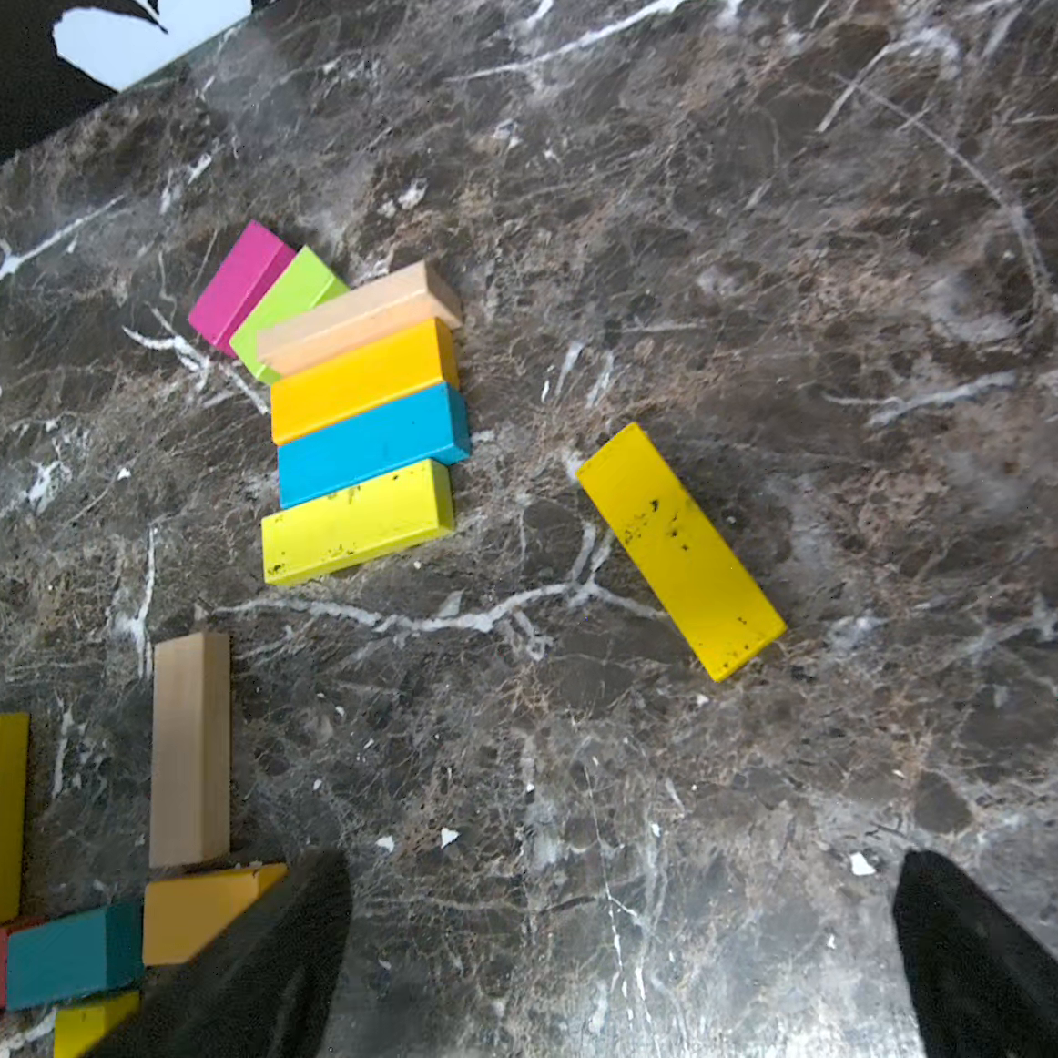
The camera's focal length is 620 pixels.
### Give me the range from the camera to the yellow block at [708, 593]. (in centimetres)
21.3 centimetres

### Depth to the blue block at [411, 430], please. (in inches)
10.4 inches

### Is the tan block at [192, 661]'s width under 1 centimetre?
no

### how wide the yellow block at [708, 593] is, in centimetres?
2.9 centimetres

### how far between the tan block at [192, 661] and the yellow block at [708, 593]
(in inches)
9.2 inches

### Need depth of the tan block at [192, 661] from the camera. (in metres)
0.275 metres

